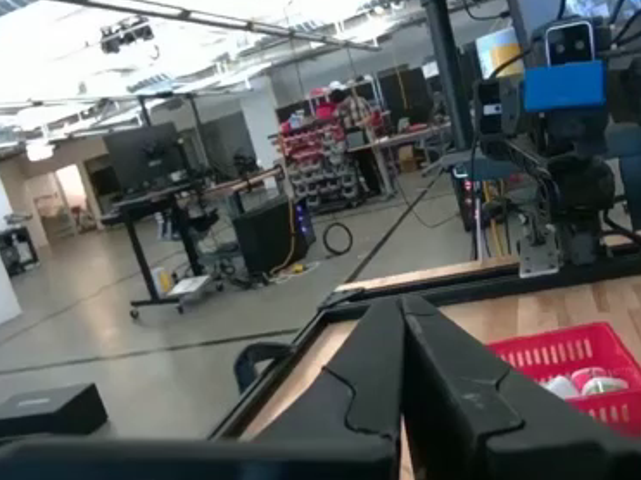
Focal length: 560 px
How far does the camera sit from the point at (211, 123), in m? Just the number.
5.498
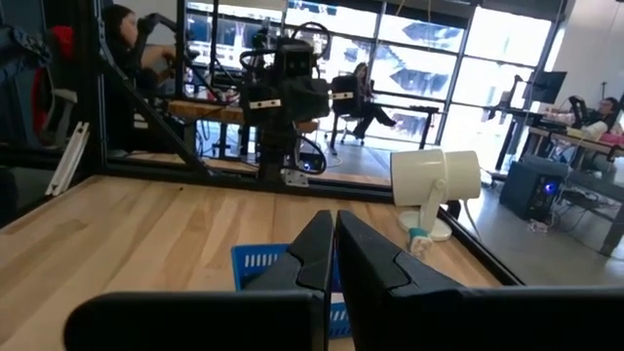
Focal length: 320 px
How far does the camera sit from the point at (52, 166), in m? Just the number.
0.645
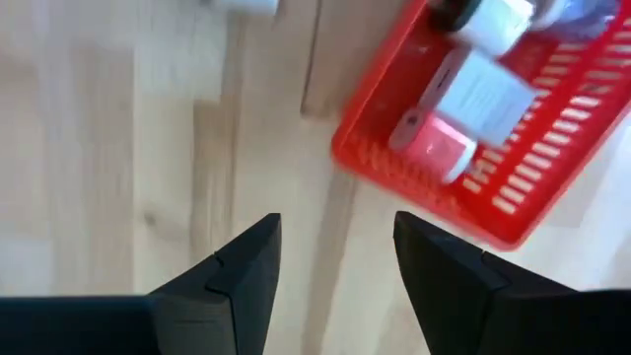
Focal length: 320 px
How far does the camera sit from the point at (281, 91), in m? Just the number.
0.177
